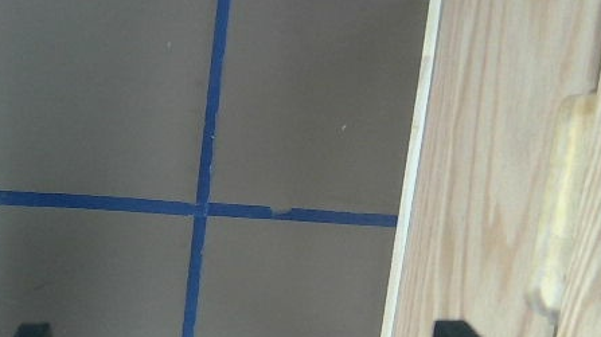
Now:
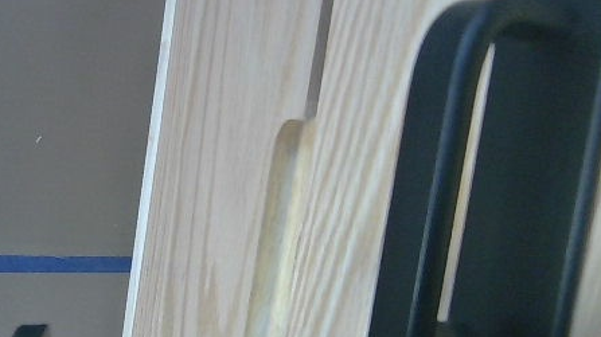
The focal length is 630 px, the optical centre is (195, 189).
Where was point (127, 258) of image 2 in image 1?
[396, 217]
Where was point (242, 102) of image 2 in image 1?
[521, 91]
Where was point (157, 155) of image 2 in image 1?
[428, 137]
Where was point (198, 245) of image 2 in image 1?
[480, 192]
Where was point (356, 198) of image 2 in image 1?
out of view
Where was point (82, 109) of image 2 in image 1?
[372, 105]
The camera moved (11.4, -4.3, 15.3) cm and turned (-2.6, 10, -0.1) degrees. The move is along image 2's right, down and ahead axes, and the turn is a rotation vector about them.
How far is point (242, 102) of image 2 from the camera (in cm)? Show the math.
Same point in image 1: (521, 91)
Lens distortion: small
With the camera's turn undone = (521, 91) rotated by (2.6, -10, 0.1) degrees = (394, 70)
Disparity in x = 394 − 242 = 152 px
Pixels from centre = 394 − 195 = 199 px
Depth = (focal length × move right − pixels from centre × move ahead) / disparity = (630 × 11.4 − 199 × 15.3) / 152 = (7182 − 3044.7) / 152 = 4137.3 / 152 = 27.2 cm
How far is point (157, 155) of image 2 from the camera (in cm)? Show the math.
Same point in image 1: (428, 137)
Lens distortion: small
With the camera's turn undone = (428, 137) rotated by (2.6, -10, 0.1) degrees = (310, 111)
Disparity in x = 310 − 157 = 153 px
Pixels from centre = 310 − 195 = 115 px
Depth = (focal length × move right − pixels from centre × move ahead) / disparity = (630 × 11.4 − 115 × 15.3) / 153 = (7182 − 1759.5) / 153 = 5422.5 / 153 = 35.4 cm
